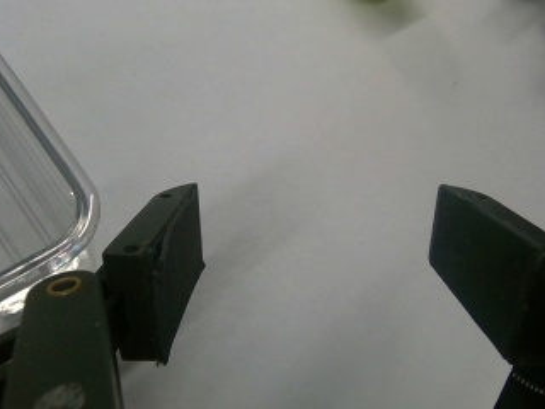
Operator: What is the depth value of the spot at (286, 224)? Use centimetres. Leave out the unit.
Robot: 15.9
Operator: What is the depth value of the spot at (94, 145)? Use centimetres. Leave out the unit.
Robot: 14.5
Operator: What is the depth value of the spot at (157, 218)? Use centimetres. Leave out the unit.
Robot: 8.0
